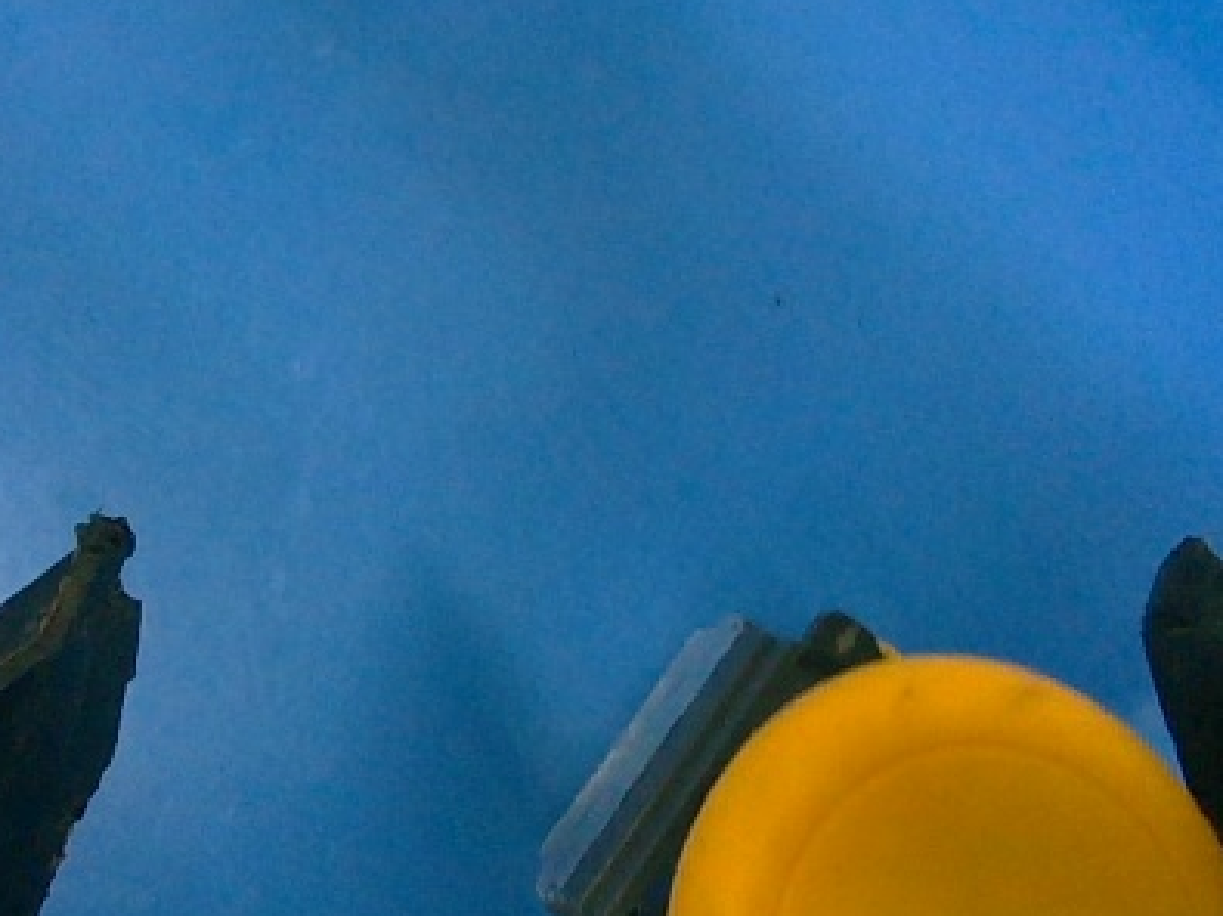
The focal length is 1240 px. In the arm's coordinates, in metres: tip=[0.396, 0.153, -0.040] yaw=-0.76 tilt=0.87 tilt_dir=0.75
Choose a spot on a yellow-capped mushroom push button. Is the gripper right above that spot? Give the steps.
Yellow-capped mushroom push button: at (961, 840)
Where the gripper would land: (568, 634)
Error right in the image ≈ 0.017 m
Error up in the image ≈ -0.017 m
Image right, in the arm's axes = (cos(yaw), sin(yaw)) = (cos(-0.76), sin(-0.76)) = (0.725, -0.689)
Image up, in the arm's axes = (-sin(yaw), cos(yaw)) = (0.689, 0.725)
Move = error right * image right + error up * image up = 0.017 * (0.725, -0.689) + (-0.017) * (0.689, 0.725) = (0.001, -0.024) m
Goal = tip + move = (0.396, 0.153) + (0.001, -0.024) = (0.397, 0.129) m
Distance to move = sqrt(0.001^2 + (-0.024)^2) = 0.024 m
Lined up (within 0.02 m)? 0.024 >= 0.02, so no
